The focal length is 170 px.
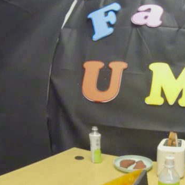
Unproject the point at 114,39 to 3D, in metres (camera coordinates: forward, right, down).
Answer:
(1.169, 0.128, -0.425)

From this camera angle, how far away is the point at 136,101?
998mm

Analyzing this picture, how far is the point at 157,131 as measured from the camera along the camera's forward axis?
2.946ft

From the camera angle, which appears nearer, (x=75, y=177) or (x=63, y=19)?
(x=75, y=177)

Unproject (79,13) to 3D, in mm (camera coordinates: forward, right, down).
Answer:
(1365, -215, -761)

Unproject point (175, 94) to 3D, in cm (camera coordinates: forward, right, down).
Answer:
(89.6, 47.5, 1.4)

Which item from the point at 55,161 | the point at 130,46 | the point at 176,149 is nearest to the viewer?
the point at 176,149

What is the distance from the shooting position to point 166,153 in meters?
0.601

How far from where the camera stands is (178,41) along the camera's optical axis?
0.955 metres

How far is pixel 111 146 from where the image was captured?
1.019 meters

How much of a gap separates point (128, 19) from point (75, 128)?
94.4 centimetres

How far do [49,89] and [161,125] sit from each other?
870 mm

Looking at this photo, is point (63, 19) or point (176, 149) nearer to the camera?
point (176, 149)

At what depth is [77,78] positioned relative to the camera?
1.219 m

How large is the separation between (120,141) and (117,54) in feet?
2.107

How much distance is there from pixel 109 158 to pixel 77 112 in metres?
0.410

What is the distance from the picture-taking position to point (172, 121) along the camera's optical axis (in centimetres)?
86.8

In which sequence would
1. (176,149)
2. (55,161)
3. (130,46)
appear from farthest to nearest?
(130,46) > (55,161) > (176,149)

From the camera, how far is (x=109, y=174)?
67.9 centimetres

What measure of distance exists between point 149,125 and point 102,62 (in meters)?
0.571

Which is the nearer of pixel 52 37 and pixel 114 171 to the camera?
pixel 114 171

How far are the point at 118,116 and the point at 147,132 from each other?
0.689 ft

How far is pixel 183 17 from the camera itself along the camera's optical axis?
0.967m
